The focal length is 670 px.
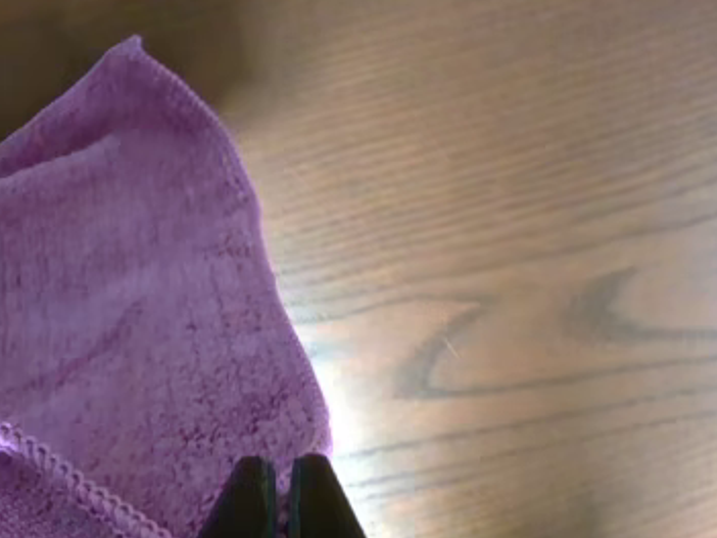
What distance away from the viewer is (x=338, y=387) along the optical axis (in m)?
0.336

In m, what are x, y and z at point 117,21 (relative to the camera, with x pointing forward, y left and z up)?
(0.270, 0.102, 0.105)

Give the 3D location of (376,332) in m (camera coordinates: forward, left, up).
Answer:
(0.333, -0.008, -0.031)

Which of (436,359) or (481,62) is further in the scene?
(436,359)

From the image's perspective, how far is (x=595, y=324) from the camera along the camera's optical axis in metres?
0.354

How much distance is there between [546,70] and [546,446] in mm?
195

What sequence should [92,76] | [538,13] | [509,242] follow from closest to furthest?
[92,76] → [538,13] → [509,242]

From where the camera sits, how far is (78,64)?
0.271 metres

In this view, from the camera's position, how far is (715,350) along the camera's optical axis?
14.64 inches

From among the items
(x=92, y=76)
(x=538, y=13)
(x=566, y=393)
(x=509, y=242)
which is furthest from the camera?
(x=566, y=393)

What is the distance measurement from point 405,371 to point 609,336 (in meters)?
0.107

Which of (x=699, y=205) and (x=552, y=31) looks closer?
(x=552, y=31)

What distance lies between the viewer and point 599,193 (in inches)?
13.14

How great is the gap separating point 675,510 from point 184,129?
342mm

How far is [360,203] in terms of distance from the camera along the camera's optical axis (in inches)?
12.31

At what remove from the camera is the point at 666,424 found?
0.380 m

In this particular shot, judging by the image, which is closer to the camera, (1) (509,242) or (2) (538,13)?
(2) (538,13)

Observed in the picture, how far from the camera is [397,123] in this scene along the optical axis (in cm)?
30.6

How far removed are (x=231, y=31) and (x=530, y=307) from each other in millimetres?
196

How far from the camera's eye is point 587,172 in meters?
0.329

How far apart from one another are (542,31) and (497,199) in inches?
3.03

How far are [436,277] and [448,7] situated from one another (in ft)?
0.405

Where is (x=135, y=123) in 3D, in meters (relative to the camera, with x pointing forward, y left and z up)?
(0.269, 0.094, 0.061)
